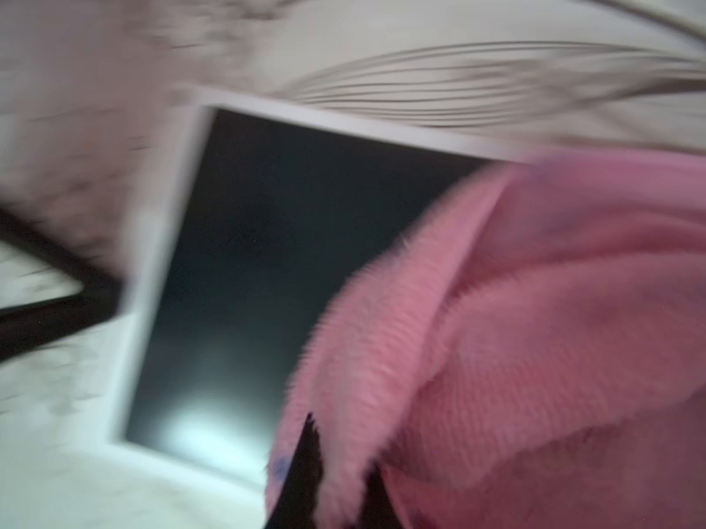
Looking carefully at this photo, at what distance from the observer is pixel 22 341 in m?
0.09

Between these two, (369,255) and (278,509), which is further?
(369,255)

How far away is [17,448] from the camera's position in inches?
4.80

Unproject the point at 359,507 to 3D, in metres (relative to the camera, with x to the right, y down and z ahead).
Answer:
(0.001, 0.046, 0.062)

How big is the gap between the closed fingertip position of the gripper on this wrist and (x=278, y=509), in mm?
37

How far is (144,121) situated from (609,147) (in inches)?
7.96

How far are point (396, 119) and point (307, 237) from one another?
0.06 meters

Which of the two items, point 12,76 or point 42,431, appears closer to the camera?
point 42,431

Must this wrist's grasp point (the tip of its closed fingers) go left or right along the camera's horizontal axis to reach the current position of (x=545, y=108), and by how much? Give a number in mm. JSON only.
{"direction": "right", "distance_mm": 84}

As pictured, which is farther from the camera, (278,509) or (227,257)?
(227,257)

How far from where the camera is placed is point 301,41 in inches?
5.35

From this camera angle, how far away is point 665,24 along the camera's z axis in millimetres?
127

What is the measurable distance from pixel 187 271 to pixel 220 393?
50mm

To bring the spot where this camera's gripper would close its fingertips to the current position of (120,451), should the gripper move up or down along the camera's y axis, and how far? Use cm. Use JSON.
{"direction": "down", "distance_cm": 2.4}

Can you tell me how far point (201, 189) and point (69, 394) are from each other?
10.3 cm

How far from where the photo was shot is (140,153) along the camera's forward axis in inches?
5.29

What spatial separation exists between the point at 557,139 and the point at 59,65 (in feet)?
0.79

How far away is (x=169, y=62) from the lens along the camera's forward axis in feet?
0.46

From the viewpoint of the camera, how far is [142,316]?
0.12 meters

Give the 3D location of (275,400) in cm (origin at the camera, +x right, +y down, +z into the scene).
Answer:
(-3.2, 5.1, 11.8)

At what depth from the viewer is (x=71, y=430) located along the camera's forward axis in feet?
0.40

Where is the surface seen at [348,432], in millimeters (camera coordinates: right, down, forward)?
(-1, 40, 76)

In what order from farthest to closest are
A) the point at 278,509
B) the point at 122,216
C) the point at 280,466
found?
the point at 122,216 > the point at 280,466 > the point at 278,509

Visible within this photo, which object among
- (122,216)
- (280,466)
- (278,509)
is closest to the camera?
(278,509)

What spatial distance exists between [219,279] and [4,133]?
0.470 ft

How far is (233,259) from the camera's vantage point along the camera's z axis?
0.411 ft

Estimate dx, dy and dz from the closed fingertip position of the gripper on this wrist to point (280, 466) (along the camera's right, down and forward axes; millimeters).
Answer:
(-21, 21, 15)
